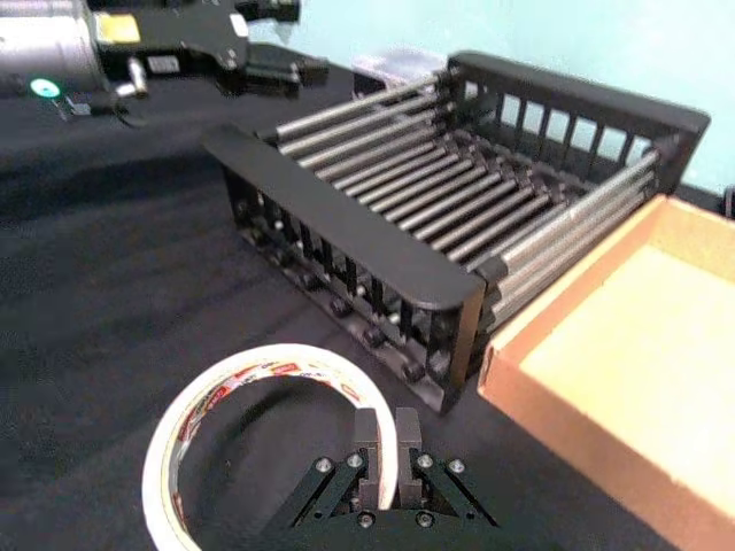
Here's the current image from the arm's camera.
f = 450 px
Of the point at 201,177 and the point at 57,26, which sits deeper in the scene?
When the point at 201,177 and the point at 57,26 are compared by camera distance, the farther is the point at 201,177.

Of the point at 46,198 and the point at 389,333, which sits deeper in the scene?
When the point at 46,198 and the point at 389,333 are compared by camera distance, the farther is the point at 46,198.

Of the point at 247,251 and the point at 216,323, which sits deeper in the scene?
When the point at 247,251 and the point at 216,323 are compared by camera distance, the farther is the point at 247,251.

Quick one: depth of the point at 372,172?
The point at 372,172 has a depth from the camera of 39.7 centimeters.

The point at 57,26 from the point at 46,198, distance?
The point at 57,26 and the point at 46,198 are 18.0 centimeters apart.

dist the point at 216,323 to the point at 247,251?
Measured in 3D, the distance from the point at 216,323 to the point at 247,251 is 7.3 centimeters.

